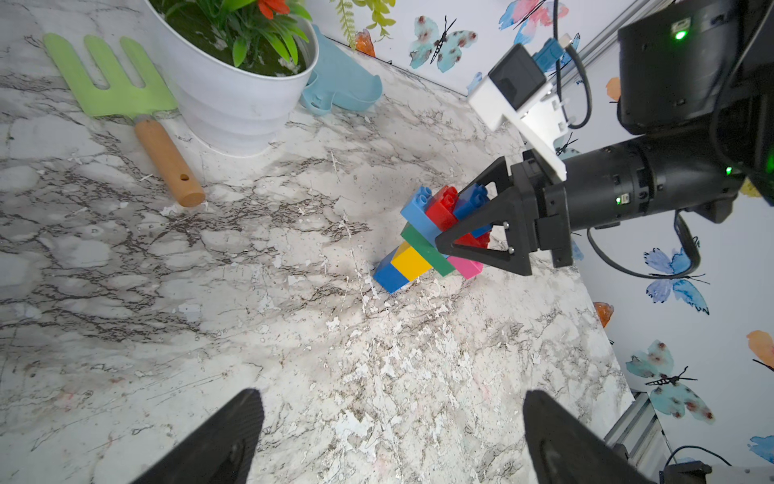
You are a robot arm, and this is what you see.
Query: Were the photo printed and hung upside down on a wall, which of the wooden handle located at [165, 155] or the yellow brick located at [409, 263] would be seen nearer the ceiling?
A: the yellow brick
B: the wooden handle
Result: A
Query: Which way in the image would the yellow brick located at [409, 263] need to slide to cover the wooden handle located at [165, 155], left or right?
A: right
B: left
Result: B
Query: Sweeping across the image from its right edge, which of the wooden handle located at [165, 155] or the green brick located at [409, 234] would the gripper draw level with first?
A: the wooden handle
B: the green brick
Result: B
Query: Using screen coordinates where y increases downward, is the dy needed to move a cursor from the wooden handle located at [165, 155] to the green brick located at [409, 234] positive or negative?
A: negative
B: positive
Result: B
